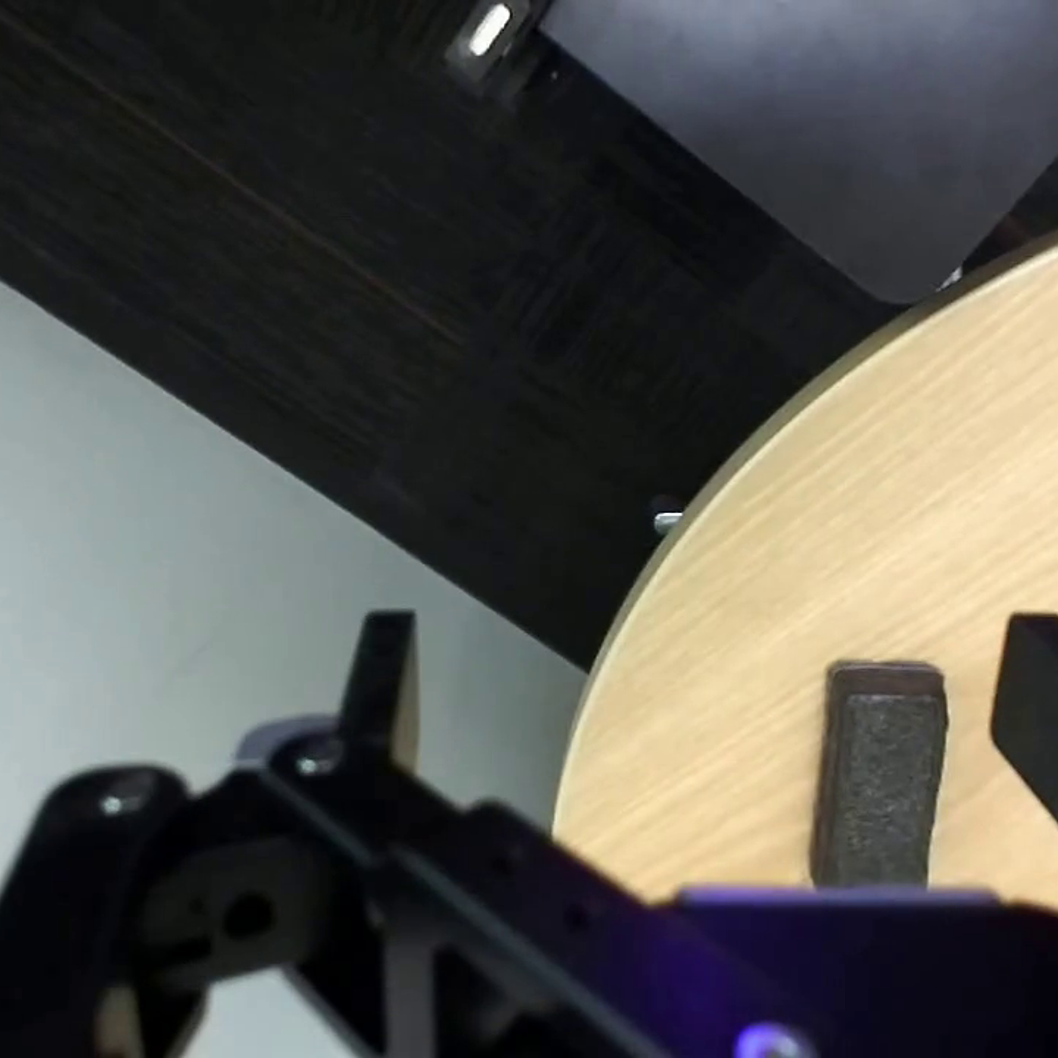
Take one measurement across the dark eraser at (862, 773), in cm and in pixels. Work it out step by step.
Actual size ≈ 5.3 cm
Edge pixels: (819, 769), (940, 781)
Size in pixels = √((940 - 819)² + (781 - 769)²) = 122 px
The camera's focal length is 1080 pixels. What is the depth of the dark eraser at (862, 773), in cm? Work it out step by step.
Depth = focal length × actual size / size in pixels = 1080 × 5.3 / 122 = 46.9 cm
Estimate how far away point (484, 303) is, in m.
1.22
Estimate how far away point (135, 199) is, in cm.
121.5
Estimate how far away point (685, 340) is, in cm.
120.8
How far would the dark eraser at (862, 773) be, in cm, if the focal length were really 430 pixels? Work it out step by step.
Depth = focal length × actual size / size in pixels = 430 × 5.3 / 122 = 18.7 cm
